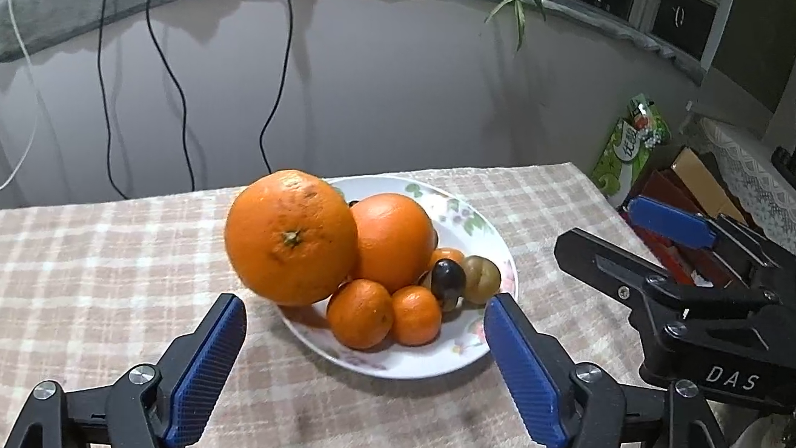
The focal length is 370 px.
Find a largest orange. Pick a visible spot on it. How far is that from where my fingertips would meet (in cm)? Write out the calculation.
Where the fingertips would meet: at (364, 296), depth ≈ 13.1 cm
Largest orange: at (289, 229), depth ≈ 17.8 cm
Forward = object depth − fingertip depth = 17.8 − 13.1 = 4.7 cm
Right of the fingertips ≈ -3.6 cm
Down from the fingertips ≈ -2.0 cm
Distance = √(forward² + right² + down²) = √(4.7² + (-3.6)² + (-2.0)²) = 6.2 cm
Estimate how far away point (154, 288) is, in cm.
23.5
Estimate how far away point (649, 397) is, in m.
0.061
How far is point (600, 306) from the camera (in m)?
0.271
